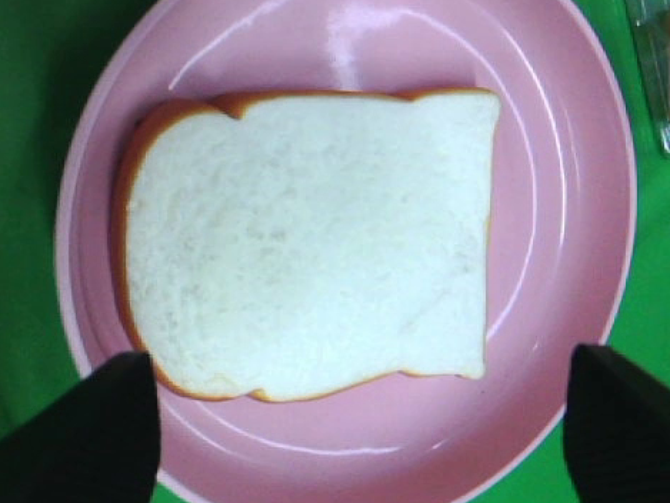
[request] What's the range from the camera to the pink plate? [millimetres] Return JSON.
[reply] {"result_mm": 240}
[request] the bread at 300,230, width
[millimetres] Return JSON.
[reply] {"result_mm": 127}
